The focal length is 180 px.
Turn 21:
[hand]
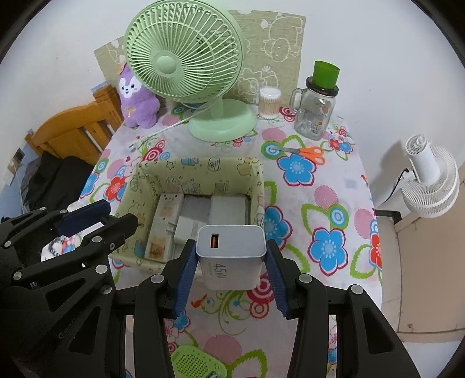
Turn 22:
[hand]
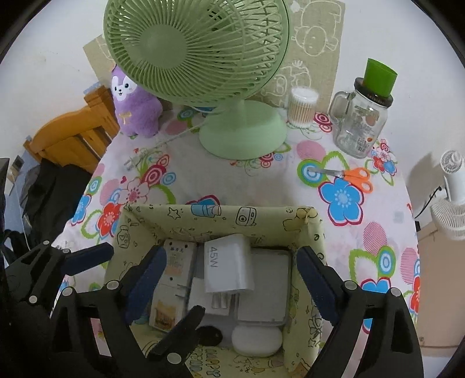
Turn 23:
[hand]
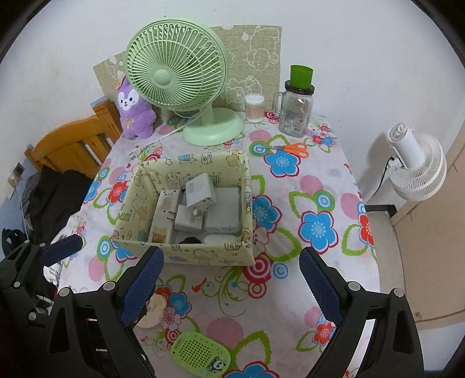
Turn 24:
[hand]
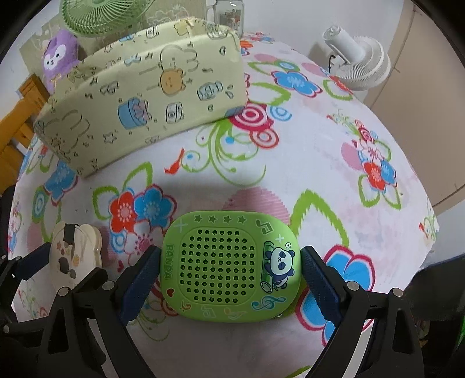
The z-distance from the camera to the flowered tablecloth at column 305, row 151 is 16.8 centimetres.
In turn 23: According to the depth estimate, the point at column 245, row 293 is 25.0 centimetres from the camera.
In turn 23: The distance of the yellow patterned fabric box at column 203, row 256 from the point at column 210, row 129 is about 34.8 centimetres.
